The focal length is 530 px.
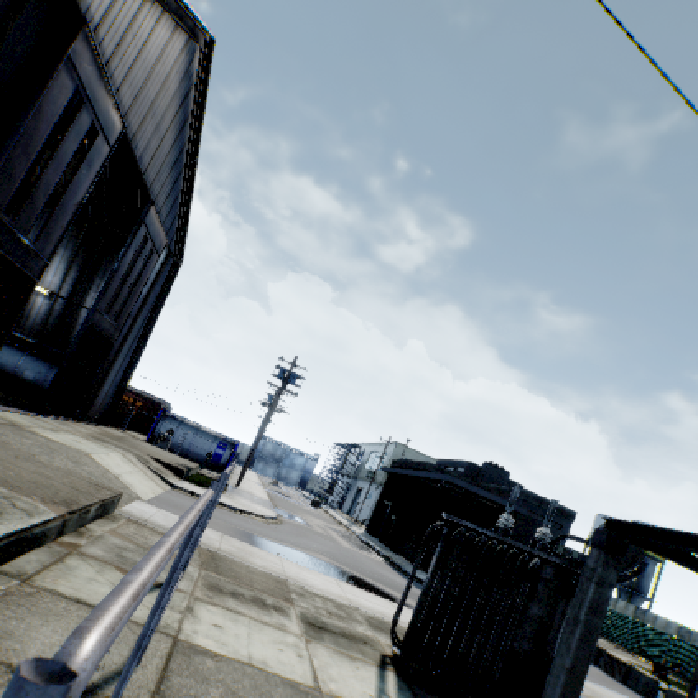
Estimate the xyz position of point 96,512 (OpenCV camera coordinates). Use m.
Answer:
(-5.13, 3.37, 10.44)

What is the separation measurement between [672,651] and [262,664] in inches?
1514

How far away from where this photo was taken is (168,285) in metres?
32.6

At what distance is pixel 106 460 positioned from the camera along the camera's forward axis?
1758 cm

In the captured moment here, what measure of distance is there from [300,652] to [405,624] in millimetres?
6433

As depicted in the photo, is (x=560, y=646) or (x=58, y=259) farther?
(x=58, y=259)

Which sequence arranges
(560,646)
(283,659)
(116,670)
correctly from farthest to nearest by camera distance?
(283,659), (560,646), (116,670)

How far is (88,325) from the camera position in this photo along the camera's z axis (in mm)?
22810

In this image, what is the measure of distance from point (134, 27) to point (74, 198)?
18.2ft

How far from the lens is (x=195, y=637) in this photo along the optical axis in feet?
22.2

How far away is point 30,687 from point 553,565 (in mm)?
9965

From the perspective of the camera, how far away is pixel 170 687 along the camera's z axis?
5.21 metres

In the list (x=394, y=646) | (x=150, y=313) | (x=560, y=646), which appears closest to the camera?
(x=560, y=646)

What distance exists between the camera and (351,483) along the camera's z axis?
237 feet

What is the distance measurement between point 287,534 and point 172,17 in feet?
67.1

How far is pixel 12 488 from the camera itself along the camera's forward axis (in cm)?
847

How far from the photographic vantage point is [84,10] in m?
14.6

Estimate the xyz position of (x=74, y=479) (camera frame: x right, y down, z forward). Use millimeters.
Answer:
(-6012, 2926, 11360)

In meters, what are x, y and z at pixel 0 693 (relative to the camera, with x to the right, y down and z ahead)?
(-2.81, 2.80, 4.03)

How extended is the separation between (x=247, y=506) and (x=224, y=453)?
57.1ft

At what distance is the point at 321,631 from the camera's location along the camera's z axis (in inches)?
375

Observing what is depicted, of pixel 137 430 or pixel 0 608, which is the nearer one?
pixel 0 608

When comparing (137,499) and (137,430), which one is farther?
(137,430)
